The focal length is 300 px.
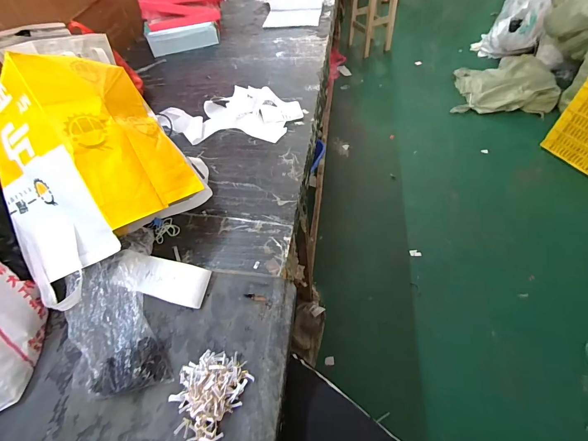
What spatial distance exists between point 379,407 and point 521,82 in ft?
7.06

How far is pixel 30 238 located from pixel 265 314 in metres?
0.49

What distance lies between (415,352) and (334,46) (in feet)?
6.54

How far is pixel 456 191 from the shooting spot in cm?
167.5

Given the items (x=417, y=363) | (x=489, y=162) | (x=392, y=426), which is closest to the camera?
(x=392, y=426)

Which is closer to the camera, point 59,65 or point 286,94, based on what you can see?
point 59,65

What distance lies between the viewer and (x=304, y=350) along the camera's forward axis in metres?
1.16

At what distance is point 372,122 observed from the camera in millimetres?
2036

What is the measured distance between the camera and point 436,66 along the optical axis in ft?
7.57

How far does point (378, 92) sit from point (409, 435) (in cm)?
204.9

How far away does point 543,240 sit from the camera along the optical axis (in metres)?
1.48

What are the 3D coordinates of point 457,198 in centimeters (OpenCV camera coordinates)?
(89.9, -11.9, 166.2)

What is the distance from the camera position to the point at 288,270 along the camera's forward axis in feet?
2.07

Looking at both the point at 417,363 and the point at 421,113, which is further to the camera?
the point at 421,113

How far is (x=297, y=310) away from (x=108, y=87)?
0.93m

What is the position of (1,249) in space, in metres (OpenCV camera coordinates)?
(-0.706, 0.070, 0.731)

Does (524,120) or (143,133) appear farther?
(524,120)

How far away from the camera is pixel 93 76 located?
553mm

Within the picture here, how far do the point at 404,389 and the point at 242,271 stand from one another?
85.1 centimetres

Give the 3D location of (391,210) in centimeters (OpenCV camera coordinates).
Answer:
(47.7, -4.9, 147.4)

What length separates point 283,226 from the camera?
0.68 m

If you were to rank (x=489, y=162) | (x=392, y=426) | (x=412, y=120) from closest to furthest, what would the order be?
(x=392, y=426) → (x=489, y=162) → (x=412, y=120)

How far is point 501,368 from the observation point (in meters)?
1.14
